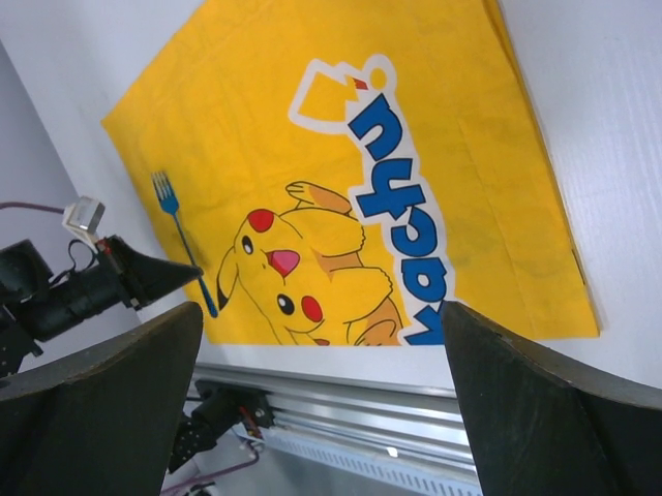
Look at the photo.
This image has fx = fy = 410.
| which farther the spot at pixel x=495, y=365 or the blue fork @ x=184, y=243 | The blue fork @ x=184, y=243. |
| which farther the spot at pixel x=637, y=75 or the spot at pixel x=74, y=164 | The spot at pixel x=74, y=164. |
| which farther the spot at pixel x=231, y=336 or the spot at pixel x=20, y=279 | The spot at pixel x=231, y=336. |
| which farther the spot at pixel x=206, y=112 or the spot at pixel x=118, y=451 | The spot at pixel x=206, y=112. |
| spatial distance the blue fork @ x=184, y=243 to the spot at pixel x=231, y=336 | 157 millimetres. |
